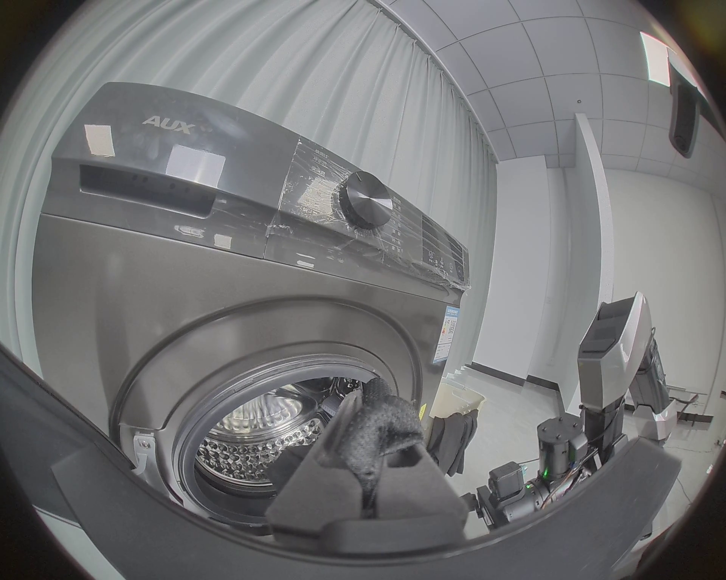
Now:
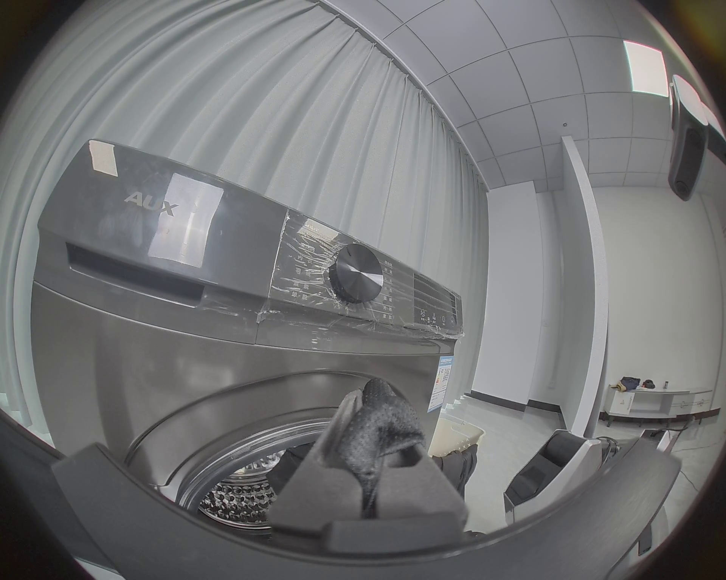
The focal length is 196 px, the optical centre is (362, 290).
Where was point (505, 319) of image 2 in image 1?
[509, 292]
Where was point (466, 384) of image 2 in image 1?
[467, 356]
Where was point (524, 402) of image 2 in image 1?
[523, 377]
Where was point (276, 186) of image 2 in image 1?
hidden
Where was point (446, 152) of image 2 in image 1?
[455, 119]
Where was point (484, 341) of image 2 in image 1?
[487, 314]
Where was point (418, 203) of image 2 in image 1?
[425, 168]
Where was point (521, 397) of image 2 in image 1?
[521, 371]
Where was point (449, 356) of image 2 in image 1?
[455, 308]
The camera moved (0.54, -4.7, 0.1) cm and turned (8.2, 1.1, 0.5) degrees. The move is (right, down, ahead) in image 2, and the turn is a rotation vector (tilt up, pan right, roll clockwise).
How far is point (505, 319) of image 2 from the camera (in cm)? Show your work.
In image 1: (509, 292)
Lens distortion: too large to triangulate
Estimated depth ≈ 197.2 cm
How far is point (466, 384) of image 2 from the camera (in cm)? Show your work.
In image 1: (467, 356)
Lens distortion: too large to triangulate
Estimated depth ≈ 196.4 cm
